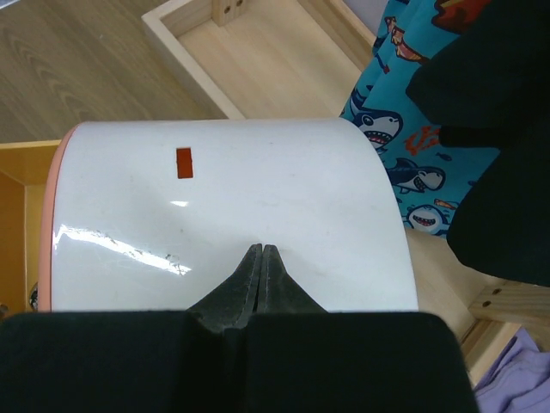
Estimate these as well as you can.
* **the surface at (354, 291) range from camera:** 6.1 in
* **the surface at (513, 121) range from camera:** 5.6 in
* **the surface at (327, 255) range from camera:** 6.3 in
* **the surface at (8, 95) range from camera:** 15.5 in
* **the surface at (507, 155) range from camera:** 5.9 in
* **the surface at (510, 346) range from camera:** 16.4 in
